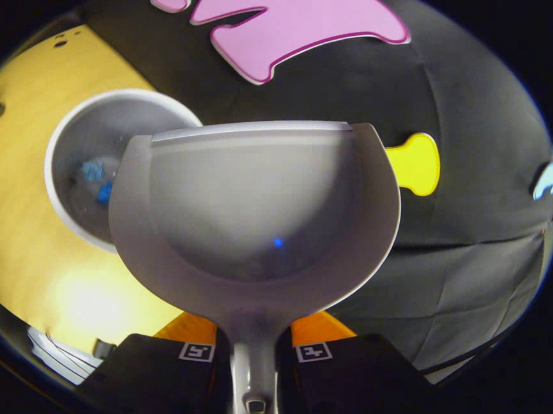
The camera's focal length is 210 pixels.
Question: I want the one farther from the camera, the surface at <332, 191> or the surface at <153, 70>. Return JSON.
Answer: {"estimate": "surface at <153, 70>"}

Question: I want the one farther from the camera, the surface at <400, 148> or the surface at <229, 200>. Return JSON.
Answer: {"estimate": "surface at <400, 148>"}

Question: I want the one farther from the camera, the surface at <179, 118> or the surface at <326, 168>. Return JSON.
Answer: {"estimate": "surface at <179, 118>"}

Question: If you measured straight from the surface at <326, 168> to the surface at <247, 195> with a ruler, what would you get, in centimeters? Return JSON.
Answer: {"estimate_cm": 6.5}

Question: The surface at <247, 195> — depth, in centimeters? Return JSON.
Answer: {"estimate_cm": 14.9}

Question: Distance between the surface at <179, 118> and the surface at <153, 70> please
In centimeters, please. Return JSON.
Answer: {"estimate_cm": 32.2}

